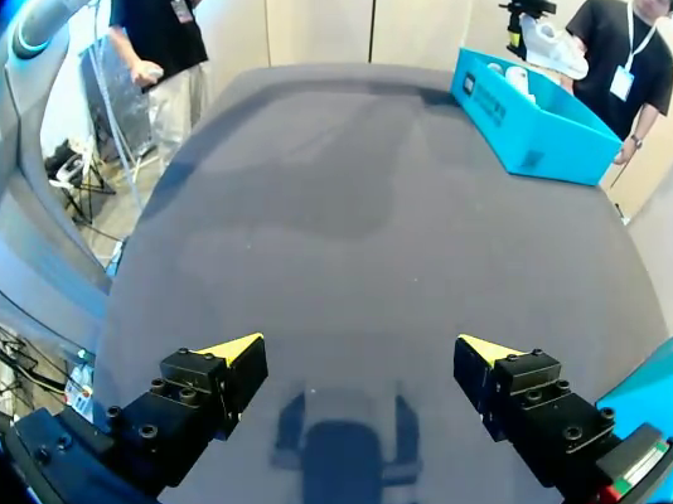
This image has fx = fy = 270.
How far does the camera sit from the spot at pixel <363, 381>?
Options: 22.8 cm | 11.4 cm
22.8 cm
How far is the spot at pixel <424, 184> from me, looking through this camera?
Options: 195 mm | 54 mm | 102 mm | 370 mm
370 mm
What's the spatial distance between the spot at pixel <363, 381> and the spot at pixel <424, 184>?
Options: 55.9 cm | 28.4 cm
28.4 cm
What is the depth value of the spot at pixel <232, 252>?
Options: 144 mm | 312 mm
312 mm
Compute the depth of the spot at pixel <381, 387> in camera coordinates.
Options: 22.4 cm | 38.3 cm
22.4 cm
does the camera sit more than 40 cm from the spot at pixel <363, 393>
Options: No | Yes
No
